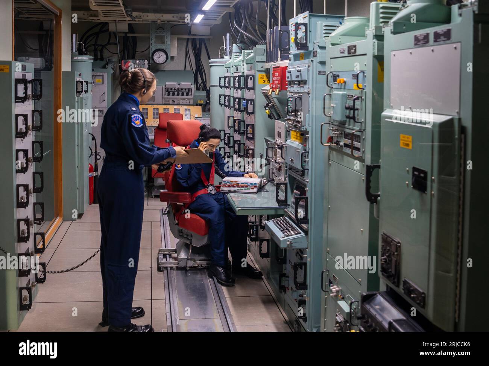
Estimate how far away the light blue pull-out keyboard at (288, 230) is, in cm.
372.3
